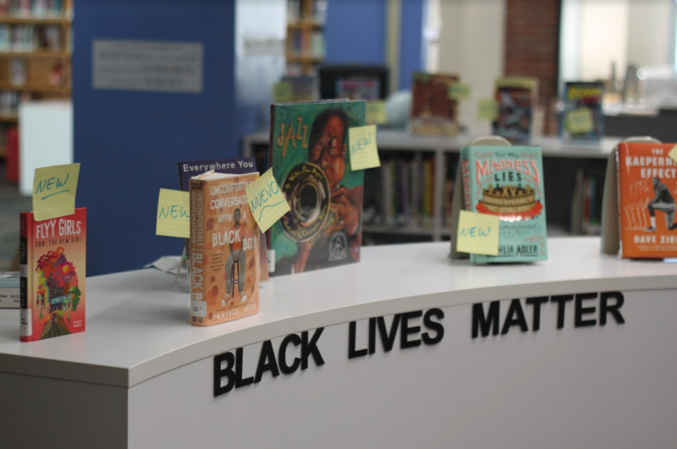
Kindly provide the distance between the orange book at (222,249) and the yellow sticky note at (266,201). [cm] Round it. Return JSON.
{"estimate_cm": 14}
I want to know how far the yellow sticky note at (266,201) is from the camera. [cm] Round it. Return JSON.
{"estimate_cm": 187}
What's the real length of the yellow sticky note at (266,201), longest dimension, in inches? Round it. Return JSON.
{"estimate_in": 3}
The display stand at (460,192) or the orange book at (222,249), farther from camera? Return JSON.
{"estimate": "display stand"}
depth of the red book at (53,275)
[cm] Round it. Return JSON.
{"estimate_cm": 170}
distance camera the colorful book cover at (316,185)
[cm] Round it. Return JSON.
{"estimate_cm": 209}
